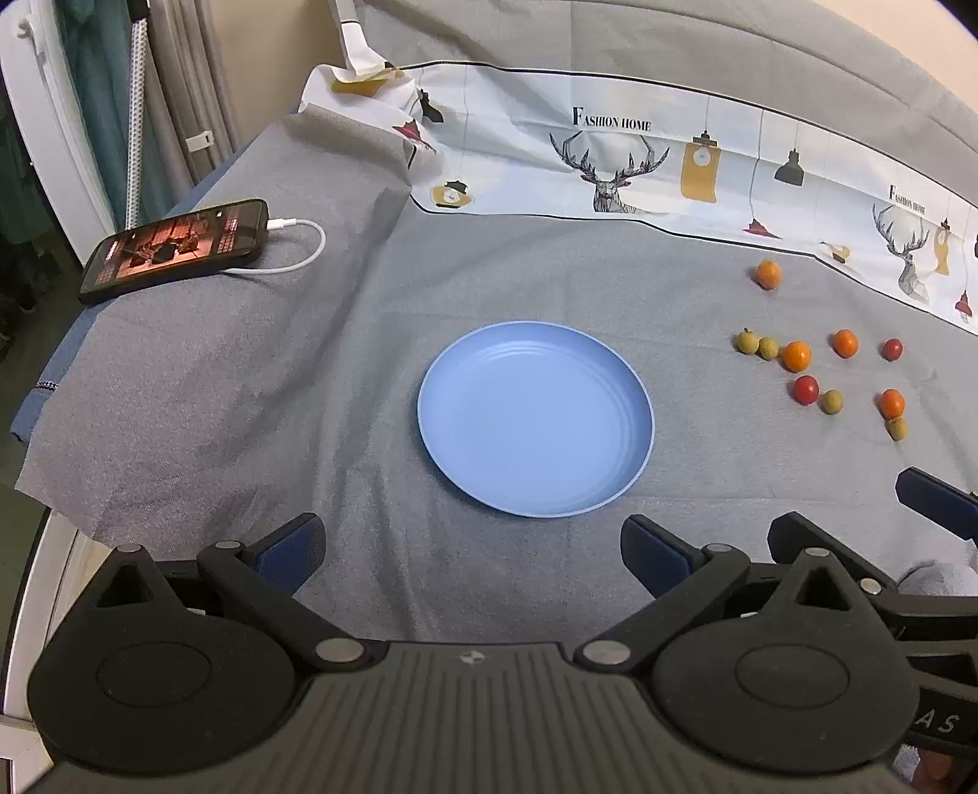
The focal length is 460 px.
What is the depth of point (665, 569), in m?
0.108
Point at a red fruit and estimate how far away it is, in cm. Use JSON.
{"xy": [806, 387], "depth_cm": 39.8}
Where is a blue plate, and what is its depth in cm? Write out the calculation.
Location: (535, 417)
Edge pixels: (418, 400), (653, 439)
Span in pixels = sqrt((653 - 418)^2 + (439 - 400)^2) = 238 px
Real span ≈ 19.8 cm
Distance = focal length * real span / span in pixels = 460 * 19.8 / 238 = 38.3 cm
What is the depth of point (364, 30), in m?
0.486
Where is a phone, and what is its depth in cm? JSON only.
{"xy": [208, 240], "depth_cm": 27.6}
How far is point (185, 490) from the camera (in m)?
0.219
